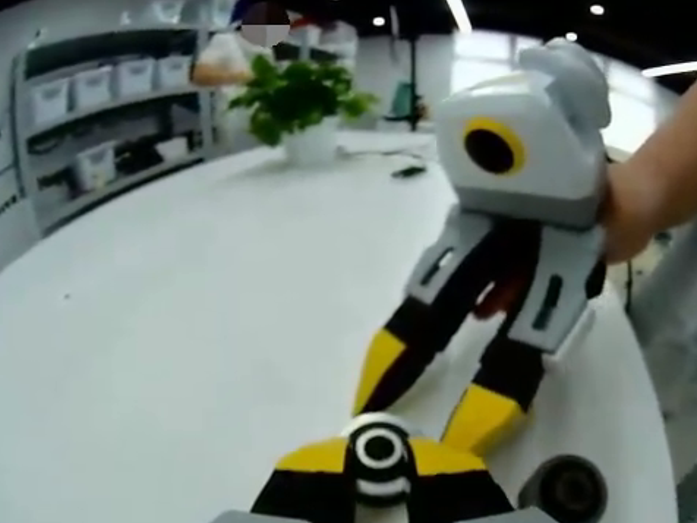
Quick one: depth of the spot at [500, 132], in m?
Maybe 0.106 meters.
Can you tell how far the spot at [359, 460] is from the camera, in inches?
It's about 4.2 inches away.
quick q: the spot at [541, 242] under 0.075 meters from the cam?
no
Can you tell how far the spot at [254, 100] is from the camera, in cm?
About 64.8 centimeters.
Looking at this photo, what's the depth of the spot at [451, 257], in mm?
155 millimeters or so.
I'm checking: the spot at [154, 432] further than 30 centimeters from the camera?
no
